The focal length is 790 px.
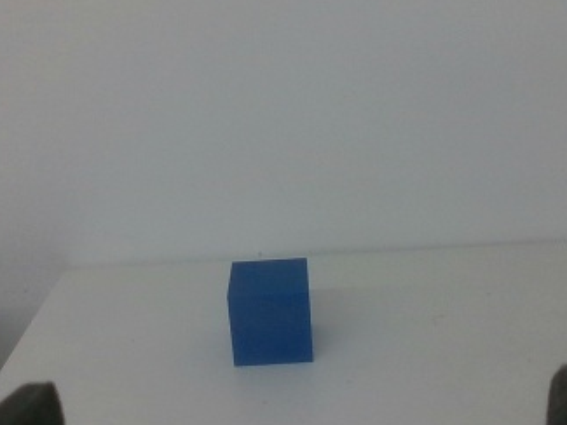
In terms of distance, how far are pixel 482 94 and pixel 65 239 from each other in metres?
0.358

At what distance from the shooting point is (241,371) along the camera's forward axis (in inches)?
19.77

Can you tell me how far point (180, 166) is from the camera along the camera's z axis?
637mm

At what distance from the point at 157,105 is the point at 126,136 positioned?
0.120 feet

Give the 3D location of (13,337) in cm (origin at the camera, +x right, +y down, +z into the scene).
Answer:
(-23.8, 11.0, 69.7)

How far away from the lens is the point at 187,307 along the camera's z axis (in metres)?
0.595

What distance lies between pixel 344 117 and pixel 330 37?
0.063m

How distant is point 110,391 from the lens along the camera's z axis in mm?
494

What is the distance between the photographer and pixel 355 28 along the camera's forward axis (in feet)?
1.949

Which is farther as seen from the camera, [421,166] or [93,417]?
[421,166]

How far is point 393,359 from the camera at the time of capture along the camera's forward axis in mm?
502

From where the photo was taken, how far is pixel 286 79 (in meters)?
0.609

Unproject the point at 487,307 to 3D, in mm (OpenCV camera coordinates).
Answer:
(145, 68, 559)

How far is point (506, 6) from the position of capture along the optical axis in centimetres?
58.7

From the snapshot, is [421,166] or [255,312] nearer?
[255,312]

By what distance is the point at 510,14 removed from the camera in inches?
23.18

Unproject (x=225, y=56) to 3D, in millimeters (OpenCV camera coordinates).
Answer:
(-44, -119, 603)

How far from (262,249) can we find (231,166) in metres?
0.078

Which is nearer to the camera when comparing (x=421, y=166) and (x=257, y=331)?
(x=257, y=331)

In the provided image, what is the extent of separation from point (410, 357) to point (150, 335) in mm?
184

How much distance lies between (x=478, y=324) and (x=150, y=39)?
0.318 m
